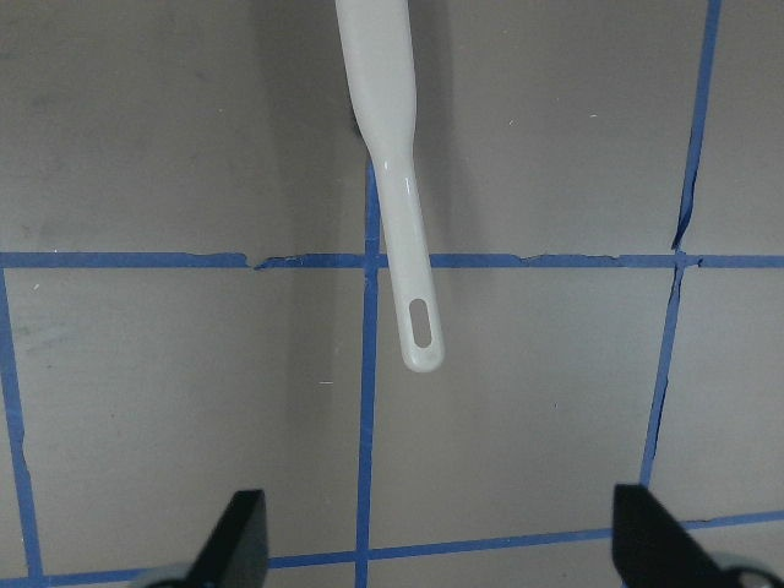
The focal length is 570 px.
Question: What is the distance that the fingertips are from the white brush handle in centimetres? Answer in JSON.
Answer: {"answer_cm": 25.0}

